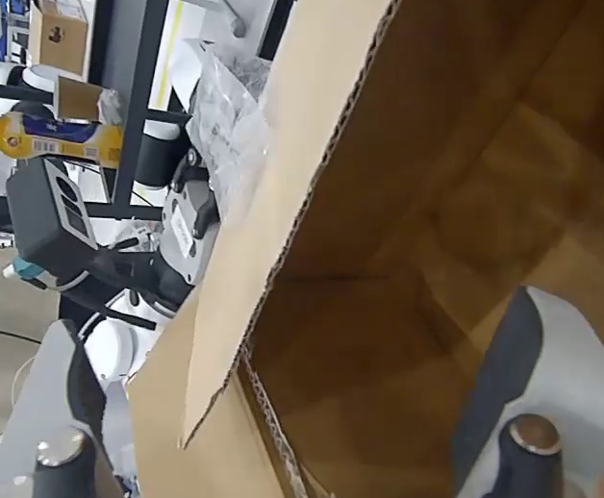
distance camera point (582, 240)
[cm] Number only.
24.4
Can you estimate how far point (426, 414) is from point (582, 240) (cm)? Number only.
12.8
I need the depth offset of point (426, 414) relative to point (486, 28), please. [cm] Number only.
5.1
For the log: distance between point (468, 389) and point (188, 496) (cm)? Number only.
17.9
